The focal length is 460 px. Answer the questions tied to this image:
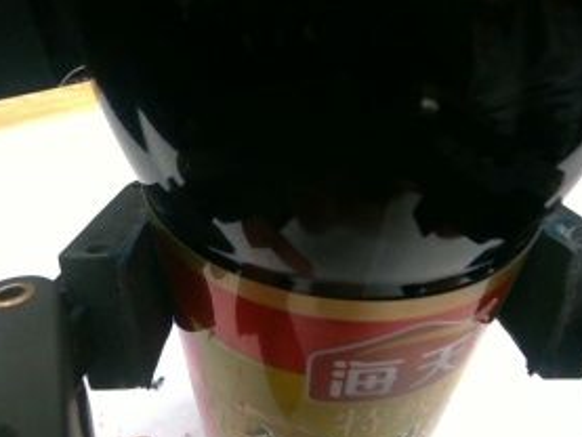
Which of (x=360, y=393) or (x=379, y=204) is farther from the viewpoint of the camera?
(x=360, y=393)

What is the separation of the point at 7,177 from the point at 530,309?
0.302m

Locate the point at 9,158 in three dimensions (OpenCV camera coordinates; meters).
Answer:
(-0.184, -0.039, 0.302)

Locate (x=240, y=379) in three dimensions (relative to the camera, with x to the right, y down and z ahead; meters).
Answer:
(-0.009, 0.029, 0.082)

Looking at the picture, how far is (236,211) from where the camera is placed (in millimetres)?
60

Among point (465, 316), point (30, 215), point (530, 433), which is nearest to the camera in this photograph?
point (465, 316)

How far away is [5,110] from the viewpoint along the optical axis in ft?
1.249

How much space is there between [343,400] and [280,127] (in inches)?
2.02

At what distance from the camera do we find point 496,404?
178 millimetres

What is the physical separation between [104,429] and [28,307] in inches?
4.76

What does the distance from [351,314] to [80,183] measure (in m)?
0.258

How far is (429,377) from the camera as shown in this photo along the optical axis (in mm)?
80

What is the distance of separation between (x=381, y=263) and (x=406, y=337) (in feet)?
0.056

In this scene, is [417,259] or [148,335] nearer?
[417,259]

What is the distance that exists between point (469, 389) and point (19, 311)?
0.170 meters

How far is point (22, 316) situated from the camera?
2.65 inches

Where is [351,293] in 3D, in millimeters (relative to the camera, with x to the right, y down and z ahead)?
(9, 11, 65)

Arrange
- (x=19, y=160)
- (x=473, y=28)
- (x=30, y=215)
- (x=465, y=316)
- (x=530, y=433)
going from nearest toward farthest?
(x=473, y=28), (x=465, y=316), (x=530, y=433), (x=30, y=215), (x=19, y=160)

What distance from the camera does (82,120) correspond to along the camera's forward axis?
34.2 centimetres

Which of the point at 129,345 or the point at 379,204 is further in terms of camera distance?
the point at 129,345

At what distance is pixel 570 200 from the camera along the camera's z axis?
0.911 feet

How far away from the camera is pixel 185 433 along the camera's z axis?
167 millimetres

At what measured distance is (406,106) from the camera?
48 mm
